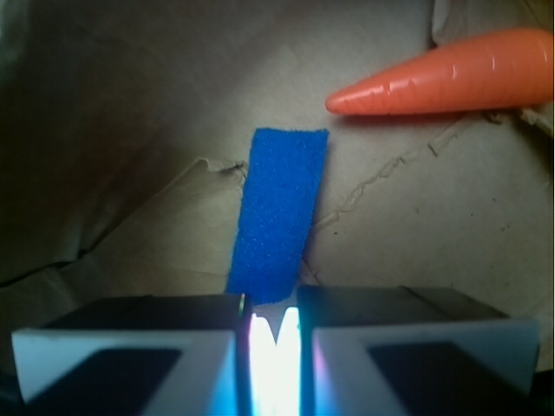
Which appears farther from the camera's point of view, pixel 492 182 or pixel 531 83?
pixel 492 182

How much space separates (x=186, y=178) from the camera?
0.13 metres

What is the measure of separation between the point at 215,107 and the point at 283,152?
0.148 ft

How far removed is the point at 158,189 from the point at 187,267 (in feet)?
0.13

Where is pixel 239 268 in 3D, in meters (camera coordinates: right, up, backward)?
(-0.009, -0.021, -0.108)

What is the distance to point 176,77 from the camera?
0.12 metres

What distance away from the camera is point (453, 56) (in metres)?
0.09

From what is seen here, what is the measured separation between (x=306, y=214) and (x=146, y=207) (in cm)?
7.8

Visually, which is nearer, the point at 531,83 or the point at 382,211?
the point at 531,83

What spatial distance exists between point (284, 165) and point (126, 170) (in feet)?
0.25

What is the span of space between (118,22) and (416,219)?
136 millimetres

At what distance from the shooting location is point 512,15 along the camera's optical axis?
10.3 centimetres

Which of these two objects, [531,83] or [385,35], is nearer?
[531,83]

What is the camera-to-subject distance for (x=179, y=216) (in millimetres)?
136

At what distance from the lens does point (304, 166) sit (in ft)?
0.34

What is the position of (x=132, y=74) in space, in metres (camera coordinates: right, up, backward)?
(-0.049, 0.051, -0.103)

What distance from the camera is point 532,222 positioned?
0.12m

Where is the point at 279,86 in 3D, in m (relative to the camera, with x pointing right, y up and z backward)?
(0.007, 0.056, -0.125)

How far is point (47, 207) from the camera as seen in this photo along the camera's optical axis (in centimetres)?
10.5

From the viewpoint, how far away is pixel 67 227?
120 mm

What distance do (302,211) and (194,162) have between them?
58 millimetres
